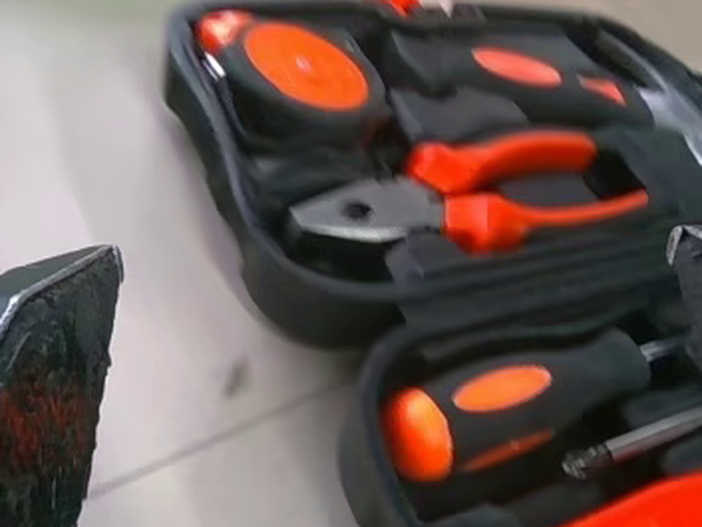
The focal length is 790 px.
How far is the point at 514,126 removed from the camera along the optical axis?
0.29 m

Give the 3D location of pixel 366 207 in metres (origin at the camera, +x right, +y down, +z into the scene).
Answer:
(0.005, -0.017, 0.239)

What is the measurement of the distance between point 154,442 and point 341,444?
4.6 cm

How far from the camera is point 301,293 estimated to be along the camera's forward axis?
0.22 meters

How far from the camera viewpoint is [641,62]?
1.199 ft

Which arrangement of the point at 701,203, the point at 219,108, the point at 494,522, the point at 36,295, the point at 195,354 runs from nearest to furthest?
the point at 36,295, the point at 494,522, the point at 195,354, the point at 219,108, the point at 701,203

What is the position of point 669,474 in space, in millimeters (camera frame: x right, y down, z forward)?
(83, 55, 209)

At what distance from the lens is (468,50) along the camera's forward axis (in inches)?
12.62

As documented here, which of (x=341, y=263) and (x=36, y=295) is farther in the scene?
(x=341, y=263)

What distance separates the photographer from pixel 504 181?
0.907 feet

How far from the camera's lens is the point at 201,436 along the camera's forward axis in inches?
7.73

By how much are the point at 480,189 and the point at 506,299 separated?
5.8cm

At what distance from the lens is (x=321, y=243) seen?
22.8cm

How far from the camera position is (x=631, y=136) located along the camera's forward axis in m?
0.32

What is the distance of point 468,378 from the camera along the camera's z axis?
20.1 cm

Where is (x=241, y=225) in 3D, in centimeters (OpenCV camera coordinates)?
(-3.2, -1.1, 22.9)

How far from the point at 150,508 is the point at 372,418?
5.5 centimetres

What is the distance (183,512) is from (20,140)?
0.13 m

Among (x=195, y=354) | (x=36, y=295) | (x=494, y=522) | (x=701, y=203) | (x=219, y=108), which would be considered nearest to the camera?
(x=36, y=295)

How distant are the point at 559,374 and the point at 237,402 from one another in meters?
0.09

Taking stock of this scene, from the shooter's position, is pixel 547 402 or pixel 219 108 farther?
pixel 219 108

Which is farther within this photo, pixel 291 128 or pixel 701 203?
pixel 701 203
